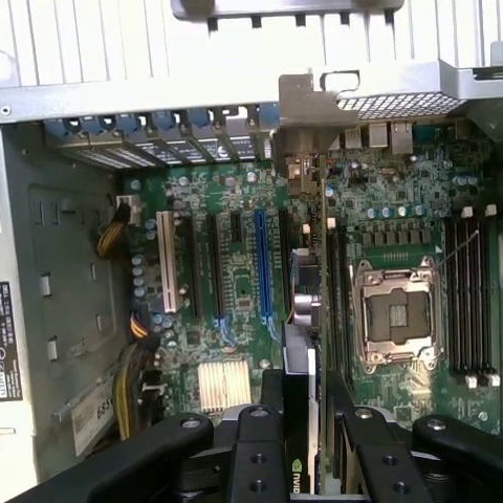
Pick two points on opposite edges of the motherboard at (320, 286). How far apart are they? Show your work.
Real size ≈ 32.2 cm
Edges: (131, 298), (497, 275)
Apparent size = √((497 - 131)² + (298 - 275)²) = 367 px
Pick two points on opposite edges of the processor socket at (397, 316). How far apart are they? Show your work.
Real size ≈ 8.2 cm
Edges: (395, 270), (400, 362)
Apparent size = √((400 - 395)² + (362 - 270)²) = 92 px
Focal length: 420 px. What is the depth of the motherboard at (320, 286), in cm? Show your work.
Depth = focal length × real size / apparent size = 420 × 32.2 / 367 = 36.9 cm
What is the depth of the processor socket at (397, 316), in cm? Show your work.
Depth = focal length × real size / apparent size = 420 × 8.2 / 92 = 37.4 cm
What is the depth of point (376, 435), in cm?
10.1
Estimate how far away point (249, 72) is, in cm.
20.4
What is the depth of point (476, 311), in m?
0.36
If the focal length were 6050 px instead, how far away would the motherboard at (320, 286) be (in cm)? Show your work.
Depth = focal length × real size / apparent size = 6050 × 32.2 / 367 = 530.8 cm
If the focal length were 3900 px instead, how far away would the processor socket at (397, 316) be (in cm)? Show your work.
Depth = focal length × real size / apparent size = 3900 × 8.2 / 92 = 347.6 cm
